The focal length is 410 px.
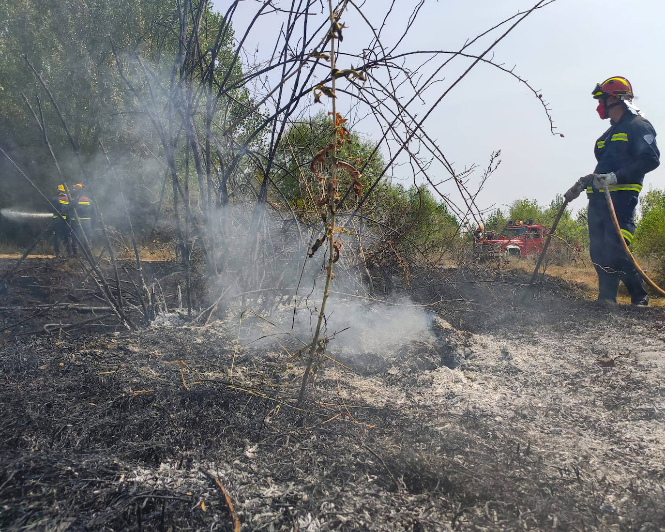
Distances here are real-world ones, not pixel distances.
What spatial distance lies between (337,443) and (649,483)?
1232mm

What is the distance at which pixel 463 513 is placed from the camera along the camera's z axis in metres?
1.42

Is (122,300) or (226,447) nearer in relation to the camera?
(226,447)

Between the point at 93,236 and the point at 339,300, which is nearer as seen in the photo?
the point at 339,300

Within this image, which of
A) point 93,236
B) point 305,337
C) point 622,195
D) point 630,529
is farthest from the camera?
point 93,236

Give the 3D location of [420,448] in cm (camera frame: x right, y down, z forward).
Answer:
(39, 80, 181)

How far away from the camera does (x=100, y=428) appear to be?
71.2 inches

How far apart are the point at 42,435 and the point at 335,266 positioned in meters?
2.68

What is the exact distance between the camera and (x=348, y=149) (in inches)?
74.4

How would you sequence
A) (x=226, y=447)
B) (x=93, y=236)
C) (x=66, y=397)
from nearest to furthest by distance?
(x=226, y=447) → (x=66, y=397) → (x=93, y=236)

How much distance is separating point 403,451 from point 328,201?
1114mm

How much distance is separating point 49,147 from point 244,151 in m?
1.35

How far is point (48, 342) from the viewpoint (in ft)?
10.2

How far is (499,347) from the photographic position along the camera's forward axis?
326 cm

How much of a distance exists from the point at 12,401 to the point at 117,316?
164 centimetres

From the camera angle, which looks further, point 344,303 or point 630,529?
point 344,303

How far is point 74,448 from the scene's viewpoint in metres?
1.65

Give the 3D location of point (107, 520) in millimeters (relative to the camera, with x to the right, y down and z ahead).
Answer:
(-710, 801, 1297)

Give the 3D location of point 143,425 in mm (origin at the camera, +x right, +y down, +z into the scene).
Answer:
(-847, 718, 1848)

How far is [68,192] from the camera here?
9.32ft

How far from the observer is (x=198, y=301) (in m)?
4.34

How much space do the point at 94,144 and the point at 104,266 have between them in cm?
771

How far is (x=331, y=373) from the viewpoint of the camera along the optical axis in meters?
2.78
